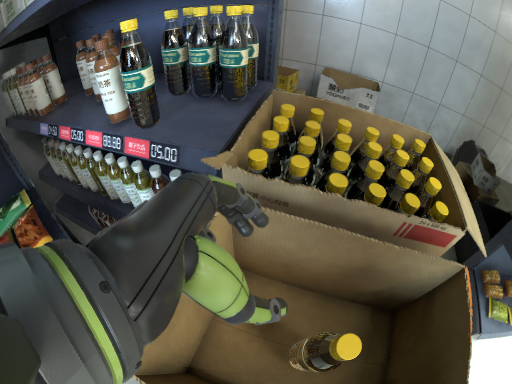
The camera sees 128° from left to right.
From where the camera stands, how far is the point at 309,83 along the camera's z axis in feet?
6.041

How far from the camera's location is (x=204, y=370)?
1.099 feet

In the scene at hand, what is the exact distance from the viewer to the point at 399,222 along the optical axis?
0.298m

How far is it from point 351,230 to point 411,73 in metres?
1.901

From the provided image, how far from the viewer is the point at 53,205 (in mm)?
1143

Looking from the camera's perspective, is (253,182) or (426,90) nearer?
(253,182)

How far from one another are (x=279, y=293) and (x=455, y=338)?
0.355 m

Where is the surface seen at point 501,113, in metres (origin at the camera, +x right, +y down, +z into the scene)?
(2.375, -0.759, 1.197)

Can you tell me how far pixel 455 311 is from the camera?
22.2cm

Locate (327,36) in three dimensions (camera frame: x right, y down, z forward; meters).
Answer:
(0.574, -1.249, 1.488)

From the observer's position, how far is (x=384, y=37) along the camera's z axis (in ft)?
4.336

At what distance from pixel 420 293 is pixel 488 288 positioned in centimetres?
101.6

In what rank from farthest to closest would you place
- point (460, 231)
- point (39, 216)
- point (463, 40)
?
point (463, 40)
point (39, 216)
point (460, 231)

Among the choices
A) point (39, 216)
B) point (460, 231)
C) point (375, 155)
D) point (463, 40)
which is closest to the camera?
point (460, 231)

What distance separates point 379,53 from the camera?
4.702 ft

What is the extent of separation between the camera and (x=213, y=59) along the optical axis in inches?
18.15

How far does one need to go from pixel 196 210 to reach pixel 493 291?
4.815 ft

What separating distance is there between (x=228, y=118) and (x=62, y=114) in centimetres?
56.8

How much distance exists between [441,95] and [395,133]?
1.754 m

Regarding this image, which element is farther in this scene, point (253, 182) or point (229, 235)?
point (229, 235)

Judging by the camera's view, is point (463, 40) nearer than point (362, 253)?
No

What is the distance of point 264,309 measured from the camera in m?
0.128

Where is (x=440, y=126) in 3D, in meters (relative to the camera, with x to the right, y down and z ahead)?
(1.754, -0.623, 1.625)
